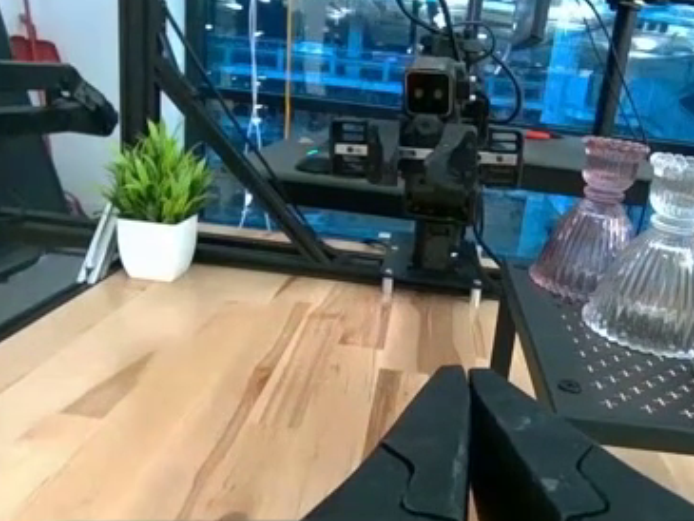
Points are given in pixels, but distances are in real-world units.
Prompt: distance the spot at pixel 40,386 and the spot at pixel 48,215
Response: roughly 15.8 inches

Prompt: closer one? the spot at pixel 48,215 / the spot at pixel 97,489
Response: the spot at pixel 97,489

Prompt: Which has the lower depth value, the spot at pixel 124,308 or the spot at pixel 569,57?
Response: the spot at pixel 124,308

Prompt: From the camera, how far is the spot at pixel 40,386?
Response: roughly 18.8 inches

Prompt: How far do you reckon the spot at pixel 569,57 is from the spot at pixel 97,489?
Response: roughly 104.4 inches

